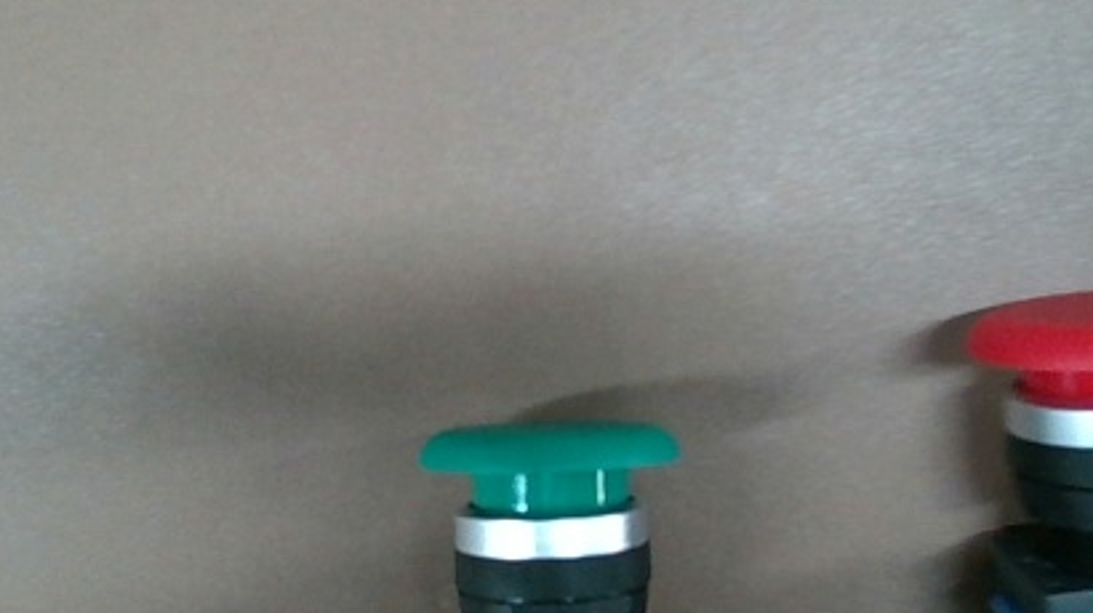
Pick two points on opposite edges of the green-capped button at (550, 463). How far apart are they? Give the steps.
Actual size ≈ 1.3 cm
Endpoints: (549, 425), (552, 519)
Size in pixels = sqrt((552 - 549)^2 + (519 - 425)^2) = 94 px
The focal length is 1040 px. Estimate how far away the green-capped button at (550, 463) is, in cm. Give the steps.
Depth = focal length * actual size / size in pixels = 1040 * 1.3 / 94 = 14.4 cm
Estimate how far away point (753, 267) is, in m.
0.168
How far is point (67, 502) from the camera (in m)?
0.177
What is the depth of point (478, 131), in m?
0.166
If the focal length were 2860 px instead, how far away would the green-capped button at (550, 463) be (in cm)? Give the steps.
Depth = focal length * actual size / size in pixels = 2860 * 1.3 / 94 = 39.6 cm
